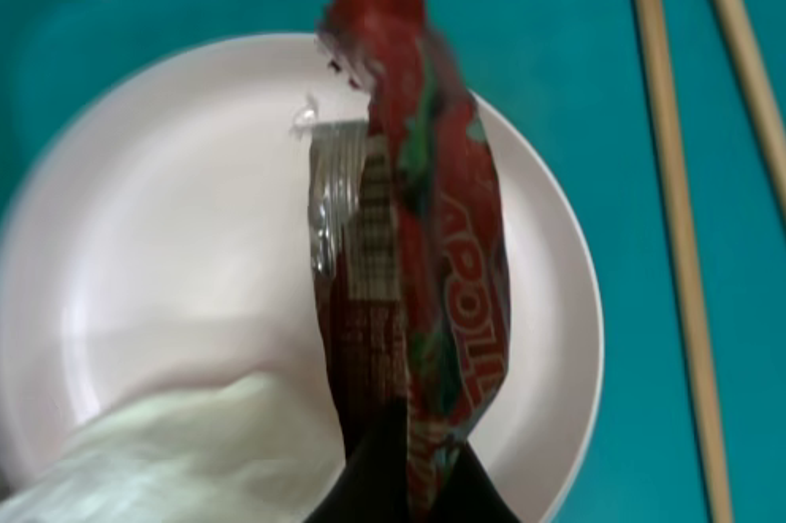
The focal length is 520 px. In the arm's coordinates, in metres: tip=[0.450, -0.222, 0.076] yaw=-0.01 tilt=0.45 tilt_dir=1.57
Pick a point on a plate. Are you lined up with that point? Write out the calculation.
Plate: at (148, 270)
Spot straight below the gripper: (415, 338)
Error right in the picture ≈ -0.086 m
Error up in the picture ≈ 0.022 m
Picture right, in the arm's axes = (cos(yaw), sin(yaw)) = (cos(-0.01), sin(-0.01)) = (1.000, -0.010)
Picture up, in the arm's axes = (-sin(yaw), cos(yaw)) = (0.010, 1.000)
Move = error right × picture right + error up × picture up = -0.086 × (1.000, -0.010) + 0.022 × (0.010, 1.000) = (-0.086, 0.023) m
New position = tip + move = (0.450, -0.222) + (-0.086, 0.023) = (0.364, -0.199) m
Distance to move = √((-0.086)² + 0.023²) = 0.089 m
Lined up (within 0.02 m)? 0.089 ≥ 0.02, so no
